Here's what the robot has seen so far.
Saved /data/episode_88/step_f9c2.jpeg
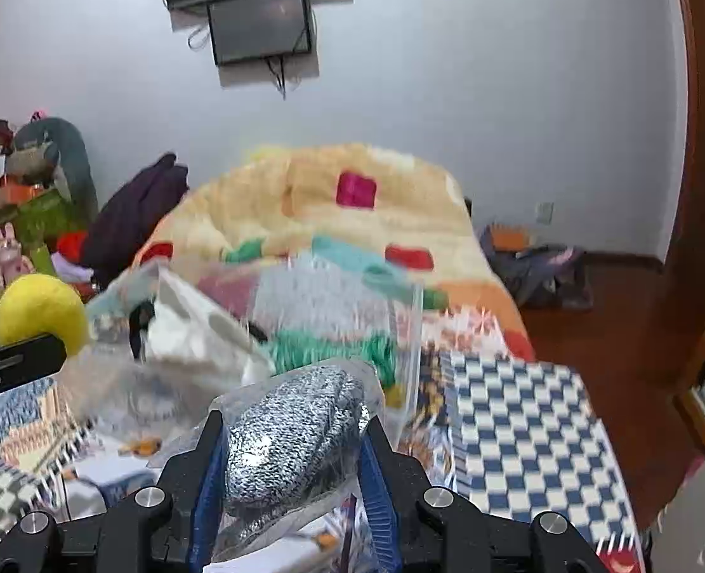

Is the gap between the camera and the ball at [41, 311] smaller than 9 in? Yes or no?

Yes

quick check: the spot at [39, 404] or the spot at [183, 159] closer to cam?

The spot at [39, 404]

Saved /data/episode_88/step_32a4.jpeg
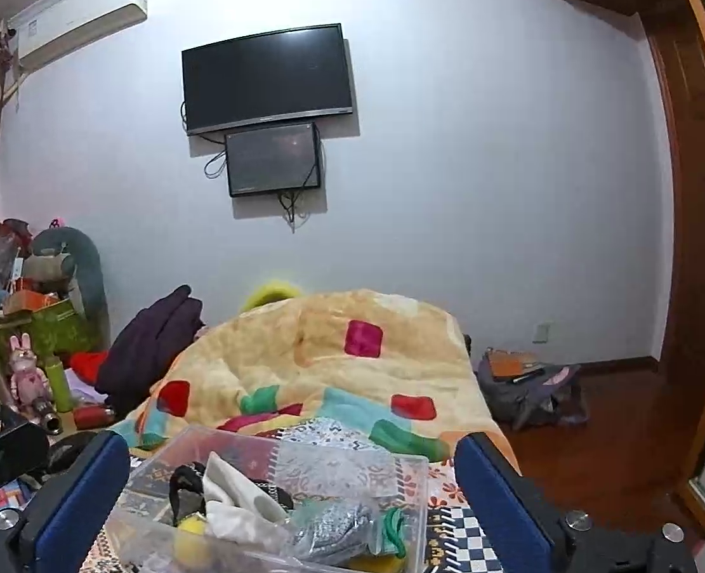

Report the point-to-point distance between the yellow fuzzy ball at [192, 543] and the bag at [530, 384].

57.6 in

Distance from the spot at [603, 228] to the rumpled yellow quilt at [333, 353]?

63.9 in

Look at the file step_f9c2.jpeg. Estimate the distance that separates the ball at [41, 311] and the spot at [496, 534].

7.3 in

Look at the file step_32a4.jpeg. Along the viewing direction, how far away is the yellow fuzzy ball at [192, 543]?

8.5 in

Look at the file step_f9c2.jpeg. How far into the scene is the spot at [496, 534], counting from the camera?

2.8 in

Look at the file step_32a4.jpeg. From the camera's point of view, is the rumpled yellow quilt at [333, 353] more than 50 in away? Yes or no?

No

